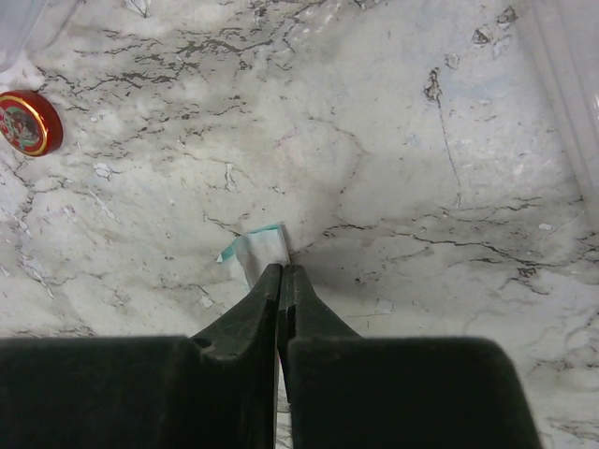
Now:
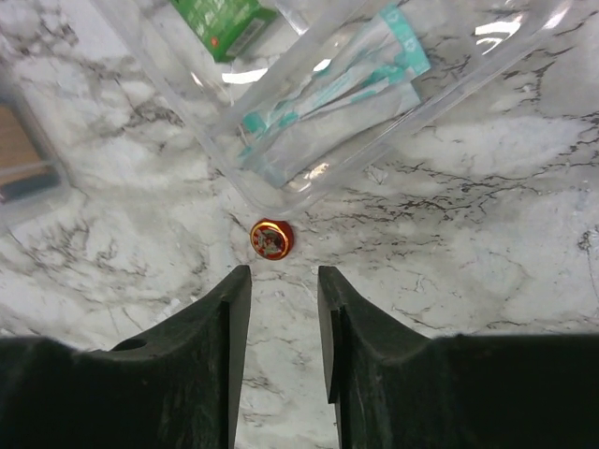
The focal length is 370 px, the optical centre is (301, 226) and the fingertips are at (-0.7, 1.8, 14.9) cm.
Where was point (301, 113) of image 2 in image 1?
out of view
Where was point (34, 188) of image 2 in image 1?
out of view
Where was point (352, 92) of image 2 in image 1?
out of view
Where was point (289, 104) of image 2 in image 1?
out of view
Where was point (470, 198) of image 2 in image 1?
[269, 27]
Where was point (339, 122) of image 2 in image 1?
out of view
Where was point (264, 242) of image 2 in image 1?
[14, 128]
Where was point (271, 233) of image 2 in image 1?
[18, 112]
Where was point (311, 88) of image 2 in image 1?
out of view
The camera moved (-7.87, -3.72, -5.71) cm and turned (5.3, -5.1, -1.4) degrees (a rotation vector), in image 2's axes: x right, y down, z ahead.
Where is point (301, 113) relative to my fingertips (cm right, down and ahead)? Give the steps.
Same point in image 1: out of view, so can't triangulate
Depth ≈ 17.6 cm
Right of the camera = (x - centre x) * depth / focal length = (301 - 301) * 17.6 / 370 = 0.0 cm
Down from the camera = (y - centre y) * depth / focal length = (113 - 226) * 17.6 / 370 = -5.4 cm
From the fingertips = (right, down, depth) - fingertips = (0.0, -5.4, 17.6) - (-0.7, 1.8, 14.9) = (0.7, -7.2, 2.7) cm
Between the fingers? no
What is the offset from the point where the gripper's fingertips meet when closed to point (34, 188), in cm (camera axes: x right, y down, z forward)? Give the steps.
Same point in image 1: out of view, so can't triangulate
Depth ≈ 24.3 cm
Right of the camera ≈ -17.8 cm
Down from the camera ≈ -2.5 cm
From the fingertips = (right, down, depth) - fingertips = (-17.8, -2.5, 24.3) - (-0.7, 1.8, 14.9) = (-17.1, -4.3, 9.4) cm
Between the fingers? no
